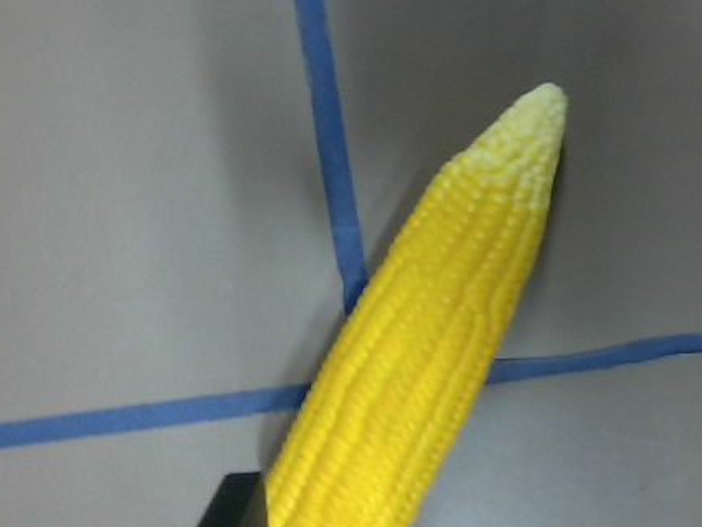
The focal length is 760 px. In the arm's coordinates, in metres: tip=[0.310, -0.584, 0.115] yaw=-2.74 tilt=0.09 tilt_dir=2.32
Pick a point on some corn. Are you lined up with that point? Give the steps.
Corn: pixel (411, 373)
Spot straight below the gripper: (463, 338)
Offset right in the picture ≈ -0.017 m
Offset up in the picture ≈ -0.011 m
Picture right, in the arm's axes = (cos(yaw), sin(yaw)) = (cos(-2.74), sin(-2.74)) = (-0.920, -0.391)
Picture up, in the arm's axes = (-sin(yaw), cos(yaw)) = (0.391, -0.920)
Move = offset right × picture right + offset up × picture up = -0.017 × (-0.920, -0.391) + (-0.011) × (0.391, -0.920) = (0.011, 0.017) m
Goal = tip + move = (0.310, -0.584) + (0.011, 0.017) = (0.321, -0.567) m
Length of the move = √(0.011² + 0.017²) = 0.02025 m
Lined up (within 0.02 m)? 0.02025 ≥ 0.02, so no
